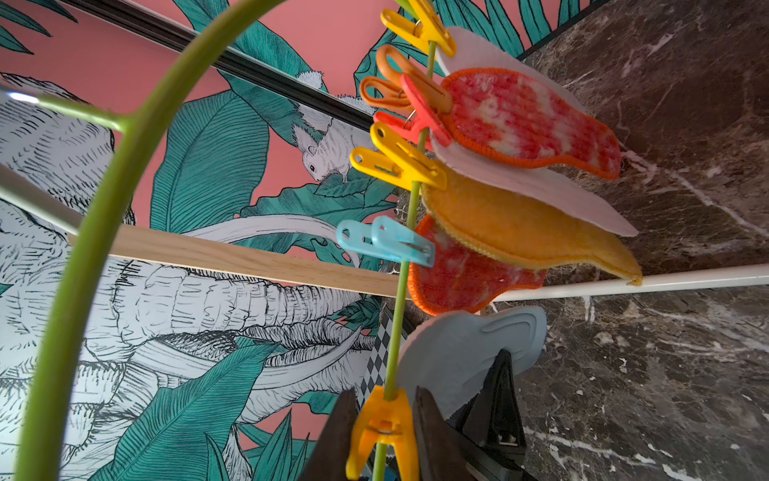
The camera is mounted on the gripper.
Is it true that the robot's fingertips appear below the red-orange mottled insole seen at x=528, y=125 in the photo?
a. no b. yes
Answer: b.
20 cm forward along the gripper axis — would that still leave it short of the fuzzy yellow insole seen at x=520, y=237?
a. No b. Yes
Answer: a.
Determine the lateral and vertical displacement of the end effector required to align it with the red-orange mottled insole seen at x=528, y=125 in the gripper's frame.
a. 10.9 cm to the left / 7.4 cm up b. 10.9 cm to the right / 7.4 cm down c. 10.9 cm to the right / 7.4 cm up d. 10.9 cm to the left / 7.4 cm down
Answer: c.
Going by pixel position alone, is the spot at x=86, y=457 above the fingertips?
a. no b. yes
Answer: a.
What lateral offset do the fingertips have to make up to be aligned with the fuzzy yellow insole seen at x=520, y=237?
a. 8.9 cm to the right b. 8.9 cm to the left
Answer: a.
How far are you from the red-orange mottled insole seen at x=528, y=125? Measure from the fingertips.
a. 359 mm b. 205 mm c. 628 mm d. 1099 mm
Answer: b.
